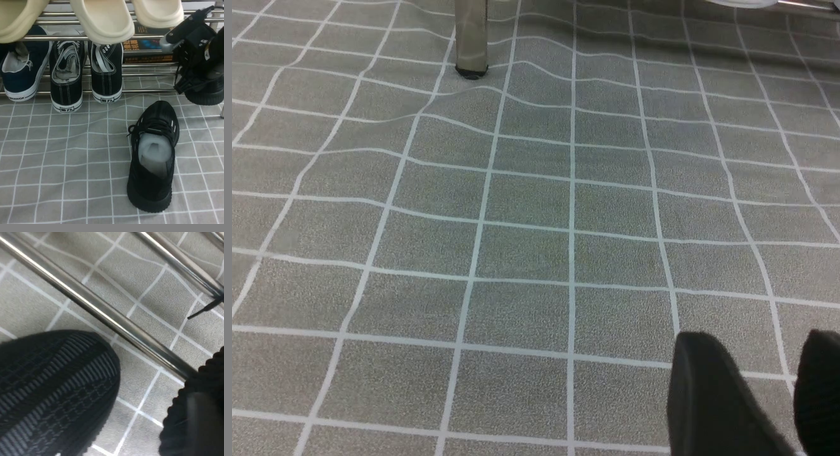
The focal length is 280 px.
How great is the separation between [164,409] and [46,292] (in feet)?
0.444

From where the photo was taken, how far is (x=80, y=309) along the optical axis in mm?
233

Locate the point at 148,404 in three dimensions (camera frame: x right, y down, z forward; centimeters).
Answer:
(3.0, 5.0, 23.0)

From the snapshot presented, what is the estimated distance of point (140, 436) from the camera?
225mm

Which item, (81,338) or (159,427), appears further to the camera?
(159,427)

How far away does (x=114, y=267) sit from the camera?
248 millimetres

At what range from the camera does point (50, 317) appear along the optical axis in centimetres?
22.5

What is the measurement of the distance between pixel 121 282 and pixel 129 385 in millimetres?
89

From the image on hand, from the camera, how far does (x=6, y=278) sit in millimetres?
223

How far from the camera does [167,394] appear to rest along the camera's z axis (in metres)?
0.235

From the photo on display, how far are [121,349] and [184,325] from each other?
62 mm

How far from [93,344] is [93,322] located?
0.051 meters

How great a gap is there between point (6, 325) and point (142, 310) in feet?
0.358

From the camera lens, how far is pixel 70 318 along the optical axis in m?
0.229

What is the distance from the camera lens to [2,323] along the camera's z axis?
0.706 feet

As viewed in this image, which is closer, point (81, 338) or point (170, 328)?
point (81, 338)

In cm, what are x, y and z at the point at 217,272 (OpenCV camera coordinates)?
(10.4, -7.1, 27.3)

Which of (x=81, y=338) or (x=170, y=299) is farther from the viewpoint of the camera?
(x=170, y=299)

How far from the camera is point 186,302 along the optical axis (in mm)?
255

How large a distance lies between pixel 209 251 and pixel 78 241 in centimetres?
12.9

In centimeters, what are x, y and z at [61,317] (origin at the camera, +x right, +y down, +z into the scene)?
(-4.0, -2.1, 22.7)
